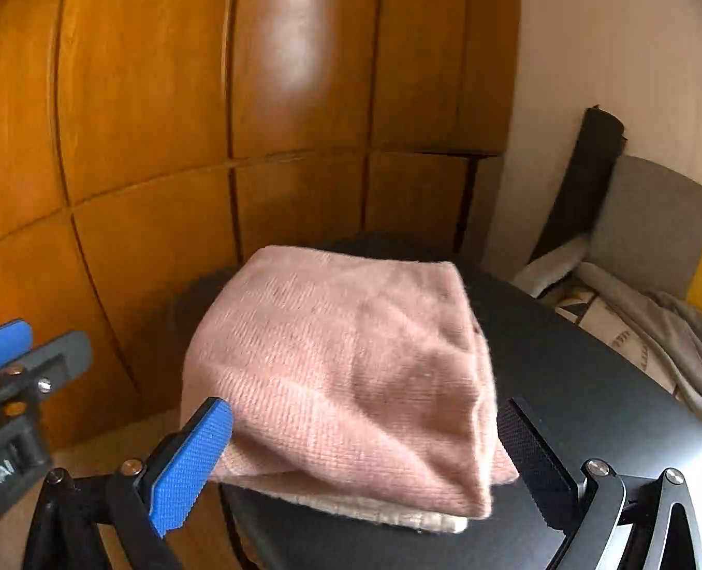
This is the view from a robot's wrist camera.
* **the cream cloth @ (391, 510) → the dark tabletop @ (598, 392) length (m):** 0.379
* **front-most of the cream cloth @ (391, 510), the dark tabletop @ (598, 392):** cream cloth
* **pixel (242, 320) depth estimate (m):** 0.263
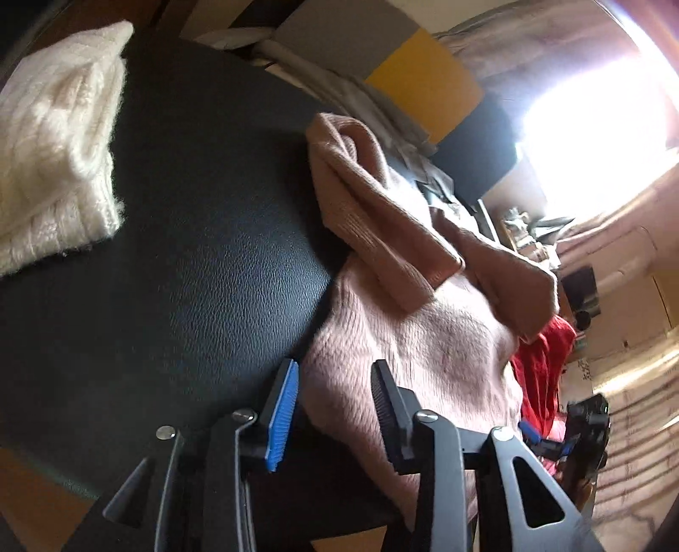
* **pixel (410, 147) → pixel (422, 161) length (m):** 0.064
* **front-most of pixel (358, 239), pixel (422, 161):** pixel (358, 239)
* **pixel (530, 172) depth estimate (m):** 1.123
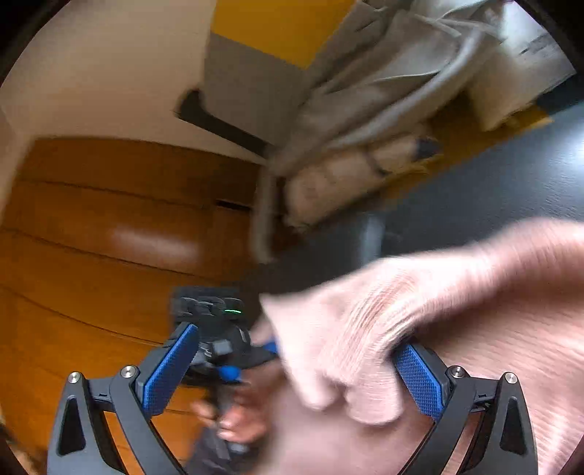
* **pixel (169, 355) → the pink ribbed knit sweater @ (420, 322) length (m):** 0.123
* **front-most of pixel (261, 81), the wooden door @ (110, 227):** pixel (261, 81)
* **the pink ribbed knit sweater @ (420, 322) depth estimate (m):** 0.104
